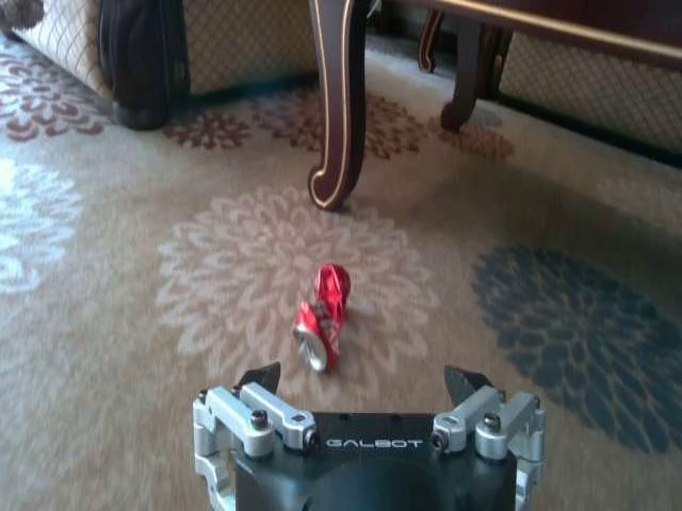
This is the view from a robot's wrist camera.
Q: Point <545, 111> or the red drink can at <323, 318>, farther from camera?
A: Point <545, 111>
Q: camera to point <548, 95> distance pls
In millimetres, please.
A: 1419 mm
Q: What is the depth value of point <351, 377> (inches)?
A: 16.8 in
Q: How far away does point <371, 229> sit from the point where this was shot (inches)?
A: 26.3 in
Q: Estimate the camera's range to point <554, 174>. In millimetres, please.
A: 1030 mm
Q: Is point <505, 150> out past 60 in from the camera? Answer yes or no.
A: No
